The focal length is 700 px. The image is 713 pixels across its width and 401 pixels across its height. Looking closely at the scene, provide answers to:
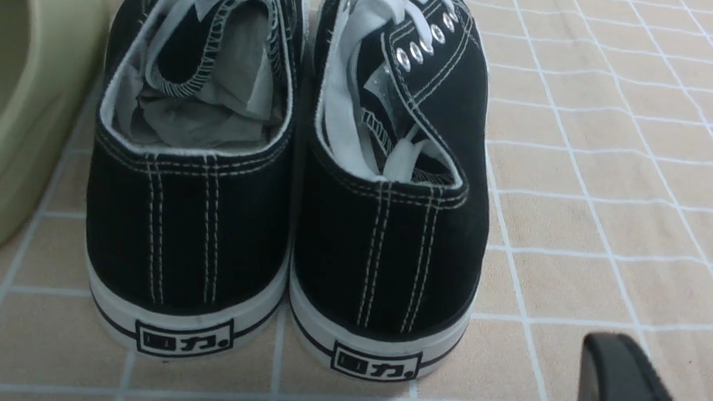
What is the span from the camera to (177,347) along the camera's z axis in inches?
9.21

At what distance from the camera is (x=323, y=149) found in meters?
0.205

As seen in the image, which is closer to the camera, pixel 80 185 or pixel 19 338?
pixel 19 338

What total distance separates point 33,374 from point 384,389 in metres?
0.115

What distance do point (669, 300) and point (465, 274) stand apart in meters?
0.133

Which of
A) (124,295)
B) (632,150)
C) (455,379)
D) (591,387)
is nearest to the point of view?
(591,387)

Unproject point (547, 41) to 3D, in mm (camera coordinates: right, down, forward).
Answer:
(124, -103, 453)

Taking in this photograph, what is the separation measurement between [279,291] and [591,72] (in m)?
0.275

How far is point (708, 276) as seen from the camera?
0.311 m

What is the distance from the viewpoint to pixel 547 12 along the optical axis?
0.485 metres

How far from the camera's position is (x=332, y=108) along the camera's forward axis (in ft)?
0.727

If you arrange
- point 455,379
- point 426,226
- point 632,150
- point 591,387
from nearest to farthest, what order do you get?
point 591,387 < point 426,226 < point 455,379 < point 632,150

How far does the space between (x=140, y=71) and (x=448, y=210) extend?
0.392ft

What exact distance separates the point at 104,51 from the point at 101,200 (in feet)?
0.647

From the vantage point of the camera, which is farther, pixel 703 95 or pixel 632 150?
pixel 703 95

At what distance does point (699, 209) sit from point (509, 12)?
0.198 m

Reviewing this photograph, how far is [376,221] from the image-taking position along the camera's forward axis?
0.647ft

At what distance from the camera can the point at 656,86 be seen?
432 millimetres

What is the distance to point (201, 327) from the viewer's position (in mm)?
228

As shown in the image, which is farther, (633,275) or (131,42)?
(633,275)

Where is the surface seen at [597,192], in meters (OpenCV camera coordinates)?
(0.120, -0.004, 0.345)

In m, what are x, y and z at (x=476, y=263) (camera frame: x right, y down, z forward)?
(0.038, 0.020, 0.217)

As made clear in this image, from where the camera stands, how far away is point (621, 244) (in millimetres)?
319
